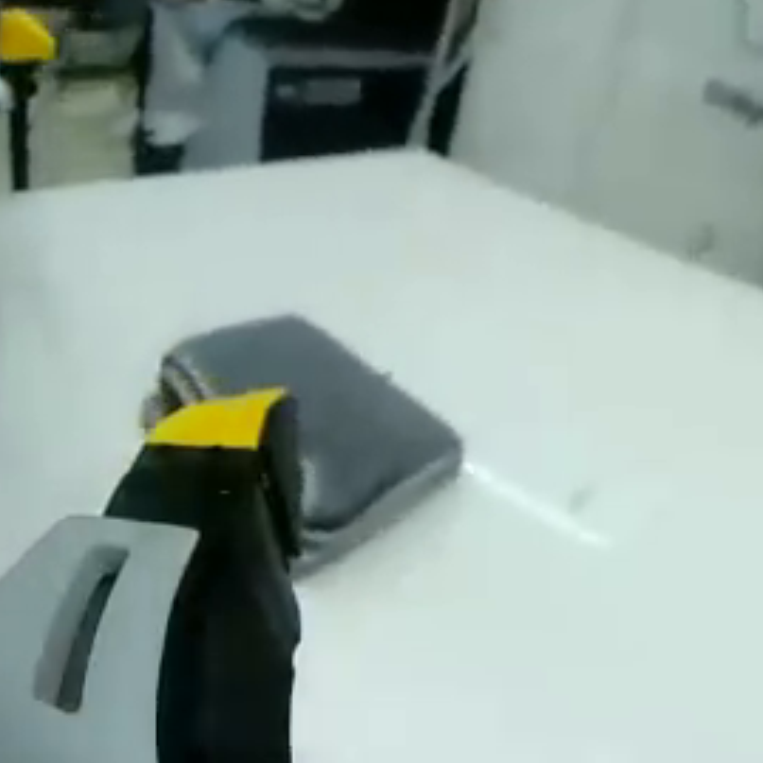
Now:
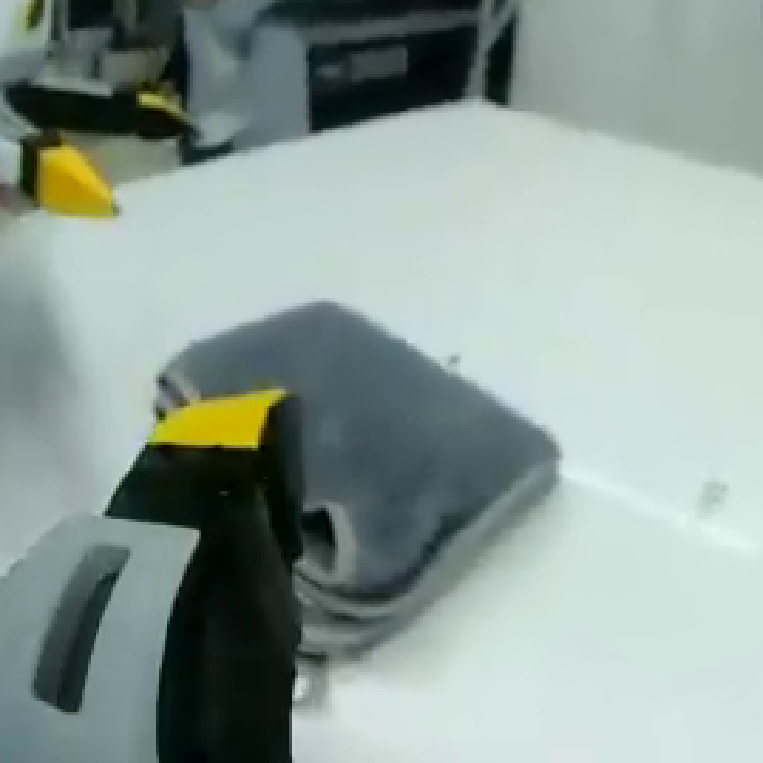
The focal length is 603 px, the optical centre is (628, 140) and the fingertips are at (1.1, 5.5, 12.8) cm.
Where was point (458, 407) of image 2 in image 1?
[395, 404]
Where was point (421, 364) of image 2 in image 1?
[367, 371]
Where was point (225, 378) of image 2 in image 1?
[221, 364]
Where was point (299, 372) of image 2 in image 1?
[277, 368]
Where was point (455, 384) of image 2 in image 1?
[391, 389]
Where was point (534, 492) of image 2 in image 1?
[441, 475]
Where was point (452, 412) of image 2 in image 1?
[390, 407]
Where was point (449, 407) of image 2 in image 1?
[388, 403]
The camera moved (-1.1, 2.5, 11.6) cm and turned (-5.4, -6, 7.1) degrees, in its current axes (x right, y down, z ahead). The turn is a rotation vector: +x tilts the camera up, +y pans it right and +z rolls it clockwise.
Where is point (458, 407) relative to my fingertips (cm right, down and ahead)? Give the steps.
Match in image 1: (395, 404)
Lens distortion: too large to triangulate
Depth by eye ≈ 28.4 cm
Right of the camera ≈ -8.9 cm
Down from the camera ≈ 13.9 cm
Offset = (right, down, depth) - fingertips = (-8.9, 13.9, 28.4) - (1.1, 5.5, 12.8) = (-10.0, 8.4, 15.6) cm
Would the fingertips close on that exact spot? no
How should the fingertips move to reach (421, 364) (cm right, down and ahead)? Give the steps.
Match in image 1: (367, 371)
Lens distortion: too large to triangulate
Depth by eye ≈ 31.5 cm
Right of the camera ≈ -11.9 cm
Down from the camera ≈ 12.9 cm
Offset = (right, down, depth) - fingertips = (-11.9, 12.9, 31.5) - (1.1, 5.5, 12.8) = (-13.0, 7.4, 18.7) cm
Would the fingertips close on that exact spot? no
